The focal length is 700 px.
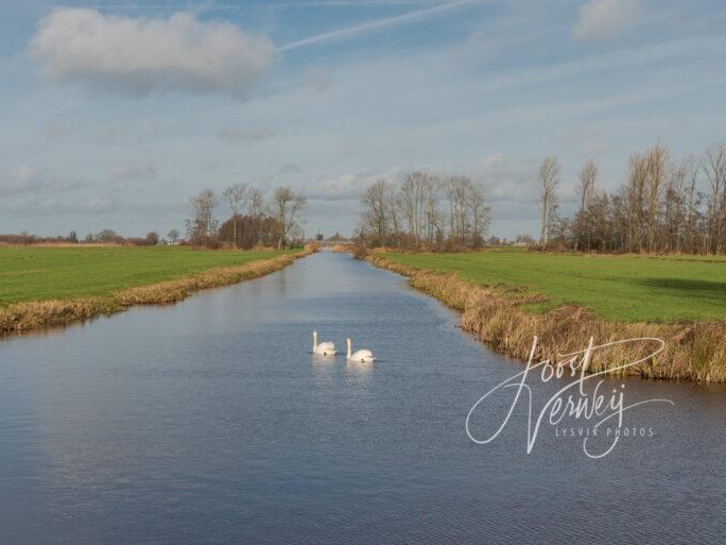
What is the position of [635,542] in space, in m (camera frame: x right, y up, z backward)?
(3.04, -3.01, -7.82)

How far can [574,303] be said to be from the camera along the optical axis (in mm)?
25085

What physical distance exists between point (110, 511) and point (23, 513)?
1024mm

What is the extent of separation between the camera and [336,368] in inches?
714

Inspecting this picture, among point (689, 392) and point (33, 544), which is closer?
point (33, 544)

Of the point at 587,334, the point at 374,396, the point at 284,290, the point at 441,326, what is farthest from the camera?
the point at 284,290

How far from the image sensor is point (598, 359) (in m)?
17.2

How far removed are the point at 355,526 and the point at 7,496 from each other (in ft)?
14.9

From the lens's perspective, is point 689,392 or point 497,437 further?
point 689,392

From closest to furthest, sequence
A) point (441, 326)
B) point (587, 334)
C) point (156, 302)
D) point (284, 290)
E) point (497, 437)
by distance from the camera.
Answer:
point (497, 437)
point (587, 334)
point (441, 326)
point (156, 302)
point (284, 290)

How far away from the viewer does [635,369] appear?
1673 cm

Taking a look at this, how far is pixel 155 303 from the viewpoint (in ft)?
121

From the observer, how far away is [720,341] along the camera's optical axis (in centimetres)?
1621

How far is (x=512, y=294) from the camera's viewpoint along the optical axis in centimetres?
3062

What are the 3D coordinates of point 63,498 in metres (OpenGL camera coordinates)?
(-3.83, -2.89, -9.07)

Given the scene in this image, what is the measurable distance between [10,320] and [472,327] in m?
16.4

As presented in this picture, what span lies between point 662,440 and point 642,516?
3563mm

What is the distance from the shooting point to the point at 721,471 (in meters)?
10.1

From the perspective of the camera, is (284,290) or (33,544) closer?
(33,544)

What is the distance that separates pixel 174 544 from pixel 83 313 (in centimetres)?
2384

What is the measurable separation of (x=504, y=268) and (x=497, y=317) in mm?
40687

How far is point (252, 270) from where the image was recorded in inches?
2584

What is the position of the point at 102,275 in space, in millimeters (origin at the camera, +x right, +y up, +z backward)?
(-18847, -235, -51350)
